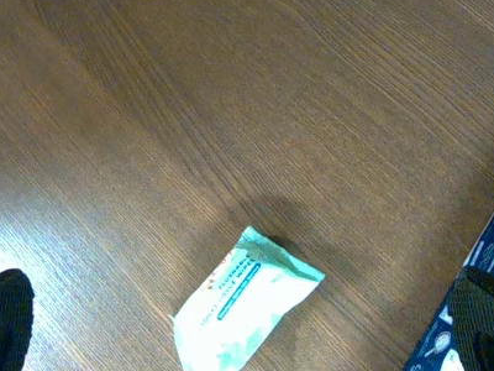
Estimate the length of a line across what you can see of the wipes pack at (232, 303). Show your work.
Physical size ≈ 5.9 cm
Endpoints: (205, 281), (267, 333)
Size in the image = sqrt((267 - 205)^2 + (333 - 281)^2) = 81 px
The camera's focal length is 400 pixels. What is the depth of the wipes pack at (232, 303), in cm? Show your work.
Depth = focal length * physical size / size in the image = 400 * 5.9 / 81 = 29.1 cm
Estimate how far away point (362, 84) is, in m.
0.357
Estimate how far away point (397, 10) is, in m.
0.368
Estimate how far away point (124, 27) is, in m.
0.394
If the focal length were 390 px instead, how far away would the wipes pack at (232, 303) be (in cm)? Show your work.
Depth = focal length * physical size / size in the image = 390 * 5.9 / 81 = 28.4 cm
